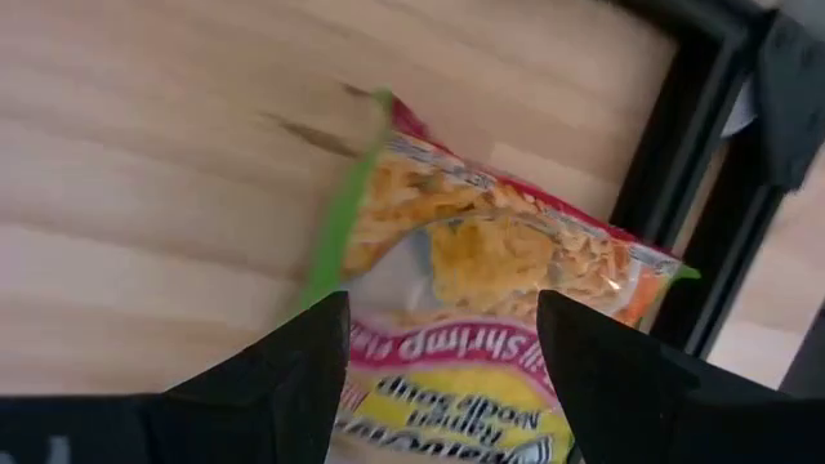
Query: Taking x as the pixel column, increasing rightward, which object would argmin over x return: the yellow-orange-green Maruchan noodle packet at [496, 263] or the black frame rail at [670, 168]?
Result: the yellow-orange-green Maruchan noodle packet
Query: Which side of the yellow-orange-green Maruchan noodle packet at [496, 263], left or right from the camera's view, can a gripper come in from sideways with no risk of bumping the black frame rail at [670, 168]?
Result: left
